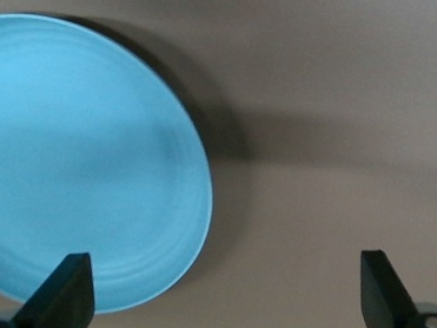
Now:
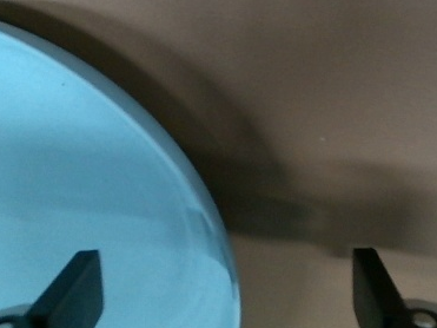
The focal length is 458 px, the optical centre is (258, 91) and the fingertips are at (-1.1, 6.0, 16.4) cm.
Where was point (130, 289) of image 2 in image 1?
[130, 220]
